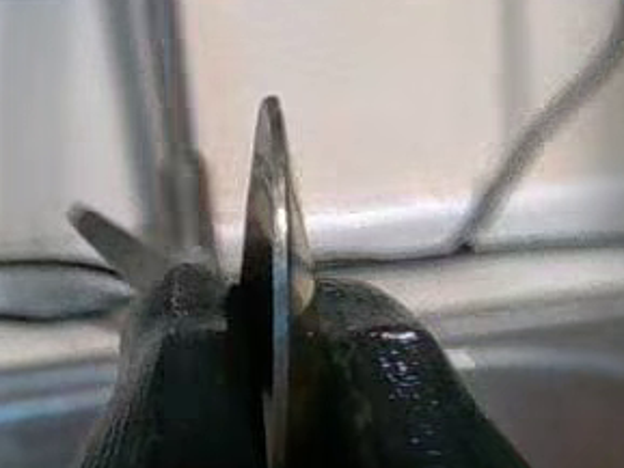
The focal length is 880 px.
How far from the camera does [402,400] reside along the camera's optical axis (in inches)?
2.69

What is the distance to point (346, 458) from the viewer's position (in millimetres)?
67

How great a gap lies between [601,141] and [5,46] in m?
0.329

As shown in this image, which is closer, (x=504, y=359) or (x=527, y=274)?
(x=504, y=359)

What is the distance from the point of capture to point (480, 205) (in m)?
0.501

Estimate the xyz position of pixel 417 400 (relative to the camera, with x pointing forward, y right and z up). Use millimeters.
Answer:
(69, 8, -13)

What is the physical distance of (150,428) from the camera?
2.50 inches

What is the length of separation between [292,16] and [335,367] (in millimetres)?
397

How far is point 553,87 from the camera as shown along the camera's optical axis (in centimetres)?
48.9

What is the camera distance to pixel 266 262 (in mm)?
79

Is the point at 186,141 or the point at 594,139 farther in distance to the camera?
the point at 594,139

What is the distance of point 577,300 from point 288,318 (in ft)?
1.306

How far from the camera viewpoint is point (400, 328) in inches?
2.98

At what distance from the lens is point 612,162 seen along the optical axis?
20.09 inches

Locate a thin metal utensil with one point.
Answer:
(268, 193)

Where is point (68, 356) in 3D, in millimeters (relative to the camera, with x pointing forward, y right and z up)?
(426, -124, -62)

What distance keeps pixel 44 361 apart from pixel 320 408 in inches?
14.85
